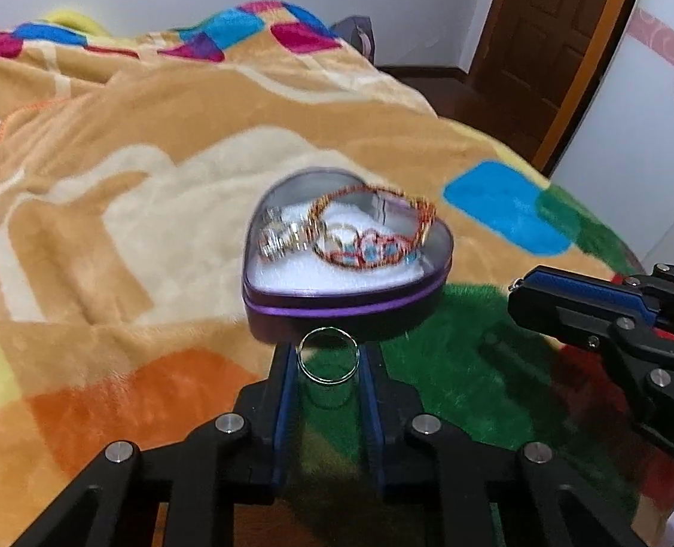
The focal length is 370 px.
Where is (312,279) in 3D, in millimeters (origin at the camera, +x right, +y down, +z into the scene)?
(-11, 3, 163)

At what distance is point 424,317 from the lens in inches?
6.80

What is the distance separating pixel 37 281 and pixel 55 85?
1.206 ft

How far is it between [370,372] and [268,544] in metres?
0.07

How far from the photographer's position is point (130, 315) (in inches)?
6.23

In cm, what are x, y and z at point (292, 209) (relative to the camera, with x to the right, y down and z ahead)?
(-2.4, -3.5, 19.6)

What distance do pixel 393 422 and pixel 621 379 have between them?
2.85 inches

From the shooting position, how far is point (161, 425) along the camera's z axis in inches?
4.89

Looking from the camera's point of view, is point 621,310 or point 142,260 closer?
point 621,310

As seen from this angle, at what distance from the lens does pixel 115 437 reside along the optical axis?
0.364 feet

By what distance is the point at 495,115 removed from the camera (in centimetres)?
173.5

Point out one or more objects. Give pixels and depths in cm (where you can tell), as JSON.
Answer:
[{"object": "purple heart-shaped tin", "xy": [347, 304], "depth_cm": 14.4}, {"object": "plush blanket", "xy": [90, 235], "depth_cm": 17.5}, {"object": "silver ring", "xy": [329, 352]}, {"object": "red beaded bracelet", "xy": [371, 229]}]

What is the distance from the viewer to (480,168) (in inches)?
10.83

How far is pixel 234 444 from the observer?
0.07m

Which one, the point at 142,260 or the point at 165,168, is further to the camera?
the point at 165,168

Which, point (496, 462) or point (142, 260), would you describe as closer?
point (496, 462)

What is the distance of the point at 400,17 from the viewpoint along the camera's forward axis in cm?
147.3

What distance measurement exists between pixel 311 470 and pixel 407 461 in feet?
0.21
